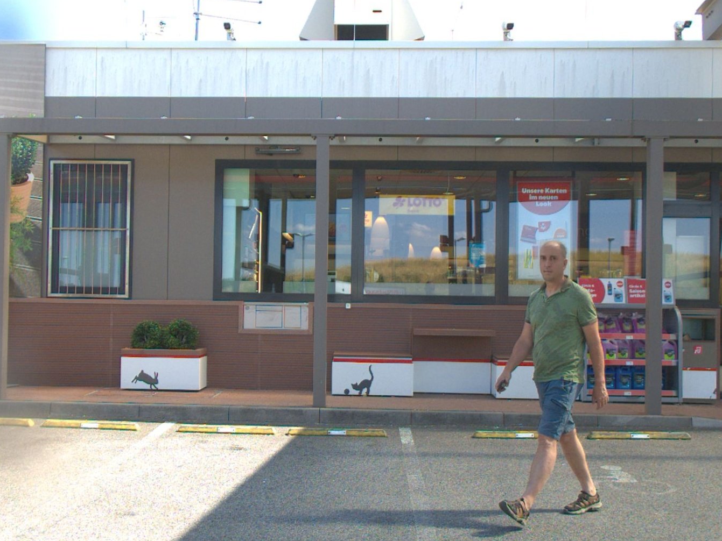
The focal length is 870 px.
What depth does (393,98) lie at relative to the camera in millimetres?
11360

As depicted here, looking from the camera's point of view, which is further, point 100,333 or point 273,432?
point 100,333

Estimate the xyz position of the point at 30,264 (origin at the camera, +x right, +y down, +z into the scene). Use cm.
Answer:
(-437, -8, 1129)

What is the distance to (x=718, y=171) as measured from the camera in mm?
11359

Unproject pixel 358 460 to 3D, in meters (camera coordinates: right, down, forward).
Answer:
(-0.03, 1.58, 7.57)

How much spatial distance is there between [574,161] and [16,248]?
7340 mm

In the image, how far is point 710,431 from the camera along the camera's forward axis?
30.0 ft

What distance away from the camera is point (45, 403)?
31.1 ft

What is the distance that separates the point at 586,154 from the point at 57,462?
7441 mm

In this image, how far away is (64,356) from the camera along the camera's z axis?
11.2 m

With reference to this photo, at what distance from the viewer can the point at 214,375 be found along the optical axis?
11190 mm

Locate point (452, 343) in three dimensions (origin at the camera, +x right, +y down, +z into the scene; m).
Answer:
(1.17, 0.89, 11.19)

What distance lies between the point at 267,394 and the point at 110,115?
4.13 metres

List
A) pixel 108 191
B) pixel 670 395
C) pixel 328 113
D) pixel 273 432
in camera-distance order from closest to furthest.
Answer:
pixel 273 432 < pixel 670 395 < pixel 328 113 < pixel 108 191

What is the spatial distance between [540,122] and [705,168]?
84.4 inches

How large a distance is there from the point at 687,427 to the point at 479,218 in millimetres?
9506

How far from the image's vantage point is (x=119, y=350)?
11215 millimetres

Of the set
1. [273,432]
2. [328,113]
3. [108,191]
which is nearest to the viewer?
[273,432]

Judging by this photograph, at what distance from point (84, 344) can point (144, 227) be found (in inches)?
65.6

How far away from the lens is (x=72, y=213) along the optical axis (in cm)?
1135

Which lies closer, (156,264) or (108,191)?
(156,264)

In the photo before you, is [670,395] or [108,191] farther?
[108,191]

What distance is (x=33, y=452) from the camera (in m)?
7.56
